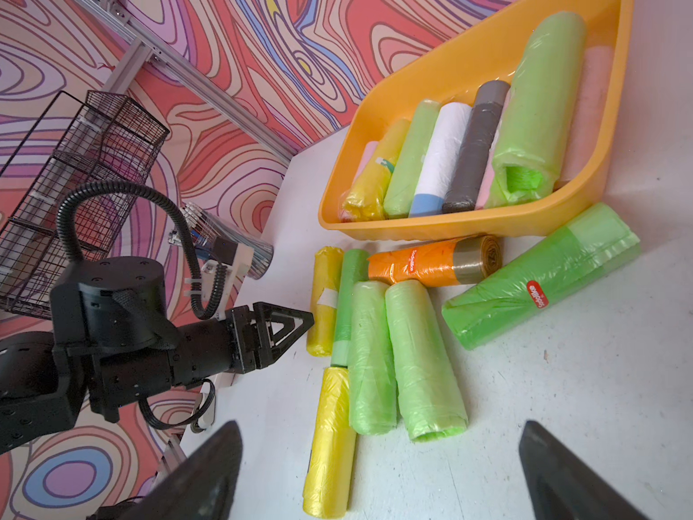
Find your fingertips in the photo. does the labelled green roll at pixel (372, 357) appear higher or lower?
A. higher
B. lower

A.

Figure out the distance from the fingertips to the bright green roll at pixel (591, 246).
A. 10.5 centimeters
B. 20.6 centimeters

B.

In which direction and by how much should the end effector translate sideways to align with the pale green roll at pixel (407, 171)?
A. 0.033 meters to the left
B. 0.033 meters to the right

B.

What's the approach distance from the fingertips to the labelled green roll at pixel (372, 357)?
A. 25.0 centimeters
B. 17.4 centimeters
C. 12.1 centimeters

B.

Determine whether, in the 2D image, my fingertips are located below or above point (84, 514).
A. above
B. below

A.

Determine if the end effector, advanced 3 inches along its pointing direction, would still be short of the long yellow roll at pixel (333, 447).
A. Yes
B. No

A.

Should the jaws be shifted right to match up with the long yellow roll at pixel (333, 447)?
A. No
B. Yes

A.

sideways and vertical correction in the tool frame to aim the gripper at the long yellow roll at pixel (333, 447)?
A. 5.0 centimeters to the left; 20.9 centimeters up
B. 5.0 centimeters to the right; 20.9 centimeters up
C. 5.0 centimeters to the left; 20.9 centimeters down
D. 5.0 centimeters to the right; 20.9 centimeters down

C.

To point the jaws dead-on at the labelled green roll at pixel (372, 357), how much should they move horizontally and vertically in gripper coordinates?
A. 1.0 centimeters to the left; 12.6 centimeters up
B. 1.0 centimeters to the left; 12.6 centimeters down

B.

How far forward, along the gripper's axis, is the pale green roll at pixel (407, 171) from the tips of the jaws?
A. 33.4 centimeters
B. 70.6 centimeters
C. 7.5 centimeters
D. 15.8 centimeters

A.

